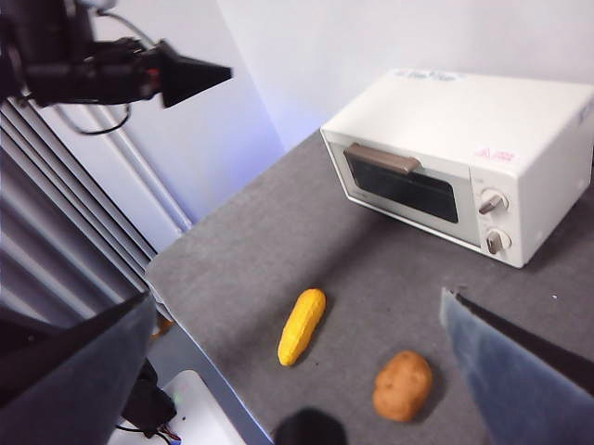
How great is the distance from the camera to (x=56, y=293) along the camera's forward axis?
4.951 ft

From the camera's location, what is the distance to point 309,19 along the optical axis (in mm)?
1133

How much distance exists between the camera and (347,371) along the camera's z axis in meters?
0.61

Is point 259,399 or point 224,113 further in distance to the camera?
point 224,113

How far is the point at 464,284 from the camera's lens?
64.5cm

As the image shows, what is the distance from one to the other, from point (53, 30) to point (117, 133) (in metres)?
1.14

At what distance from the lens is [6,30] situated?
359 mm

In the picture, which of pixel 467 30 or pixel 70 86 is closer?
pixel 70 86

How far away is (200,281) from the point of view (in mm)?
868

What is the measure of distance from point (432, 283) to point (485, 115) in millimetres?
264

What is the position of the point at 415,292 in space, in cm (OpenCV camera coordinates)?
(17.6, 11.4, 66.7)

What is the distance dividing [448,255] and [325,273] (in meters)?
0.22

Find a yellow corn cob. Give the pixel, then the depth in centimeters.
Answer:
[303, 326], 65.5 centimeters

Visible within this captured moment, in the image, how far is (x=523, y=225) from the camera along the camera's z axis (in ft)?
1.83

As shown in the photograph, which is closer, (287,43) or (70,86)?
(70,86)

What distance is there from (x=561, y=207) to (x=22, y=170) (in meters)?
1.44

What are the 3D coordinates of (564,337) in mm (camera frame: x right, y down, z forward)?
(333, 150, 538)

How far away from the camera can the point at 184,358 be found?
0.285ft
